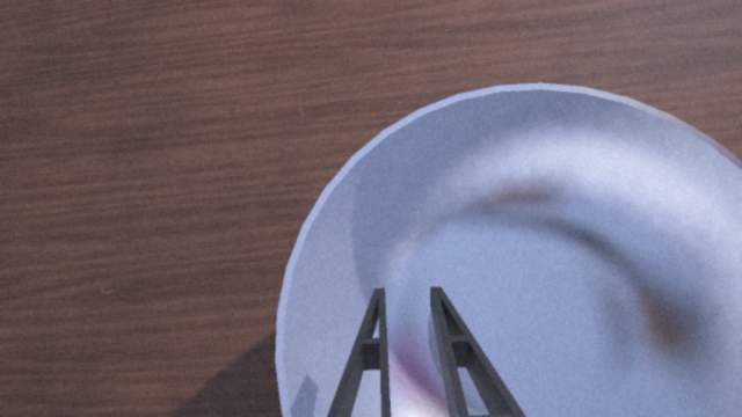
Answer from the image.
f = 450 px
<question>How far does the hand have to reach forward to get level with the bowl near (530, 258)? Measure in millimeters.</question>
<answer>58</answer>
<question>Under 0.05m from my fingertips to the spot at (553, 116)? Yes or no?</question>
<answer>no</answer>
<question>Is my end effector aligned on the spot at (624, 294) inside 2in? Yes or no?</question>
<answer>no</answer>
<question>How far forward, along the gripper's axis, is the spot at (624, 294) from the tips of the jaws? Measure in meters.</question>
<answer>0.039</answer>
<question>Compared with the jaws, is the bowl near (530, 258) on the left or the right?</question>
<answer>right</answer>
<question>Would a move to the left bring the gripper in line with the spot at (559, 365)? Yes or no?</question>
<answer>no</answer>
